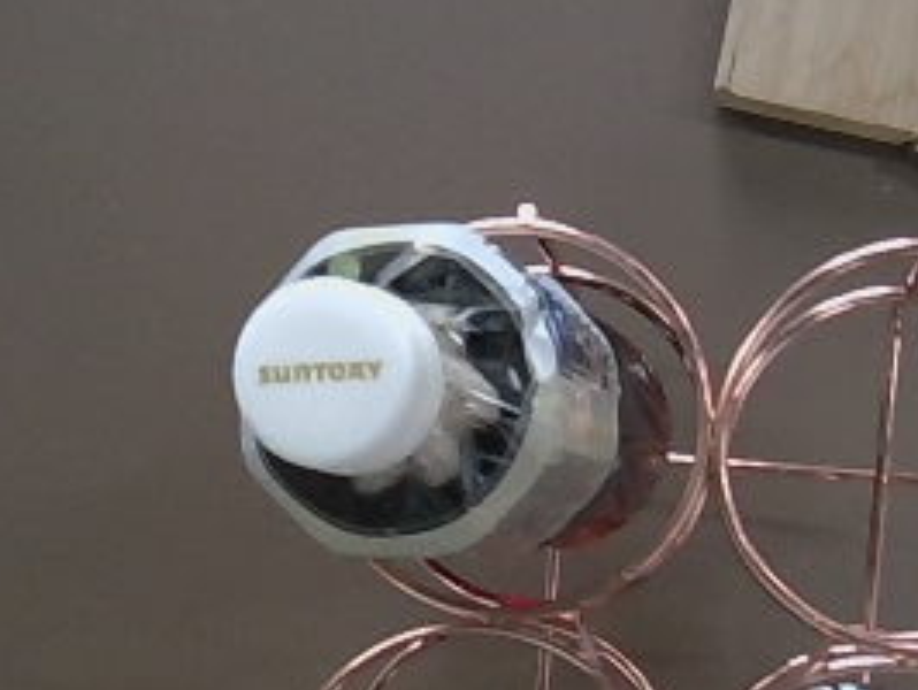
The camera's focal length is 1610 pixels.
gripper aperture needed for the white cap located at 333,367? -> 39 mm
Find the distance between the white cap located at 333,367 and the camera. -> 288 mm
